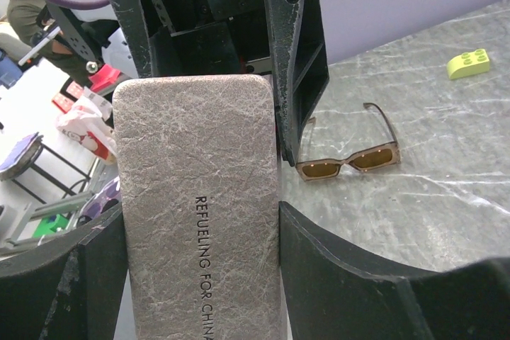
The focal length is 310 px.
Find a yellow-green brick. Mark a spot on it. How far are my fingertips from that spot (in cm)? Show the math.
Where the fingertips would meet: pixel (203, 207), depth ≈ 14.9 cm
Yellow-green brick: pixel (467, 64), depth ≈ 45.8 cm
Forward = object depth - fingertip depth = 45.8 - 14.9 = 30.9 cm
Right of the fingertips ≈ 38.7 cm
Down from the fingertips ≈ -17.6 cm
Distance = √(forward² + right² + down²) = √(30.9² + 38.7² + (-17.6)²) = 52.6 cm
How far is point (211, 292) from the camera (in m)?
0.128
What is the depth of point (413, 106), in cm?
48.5
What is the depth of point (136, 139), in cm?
12.1
